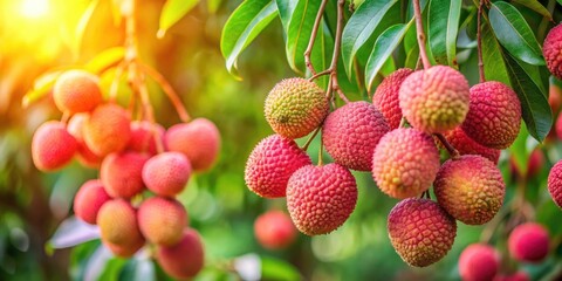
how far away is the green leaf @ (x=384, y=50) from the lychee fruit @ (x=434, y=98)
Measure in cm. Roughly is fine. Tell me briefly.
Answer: Best guess: 9cm.
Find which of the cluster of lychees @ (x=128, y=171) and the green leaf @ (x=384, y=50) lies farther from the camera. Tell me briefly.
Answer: Looks like the cluster of lychees.
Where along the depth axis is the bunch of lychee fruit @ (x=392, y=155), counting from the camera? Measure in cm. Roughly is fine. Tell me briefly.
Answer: Somewhere near 52cm.
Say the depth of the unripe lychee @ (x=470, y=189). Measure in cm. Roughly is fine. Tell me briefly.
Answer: The camera is 54cm from the unripe lychee @ (x=470, y=189).
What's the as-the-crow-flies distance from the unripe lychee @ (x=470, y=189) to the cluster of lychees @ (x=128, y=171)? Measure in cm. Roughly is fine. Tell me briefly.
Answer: Approximately 33cm.
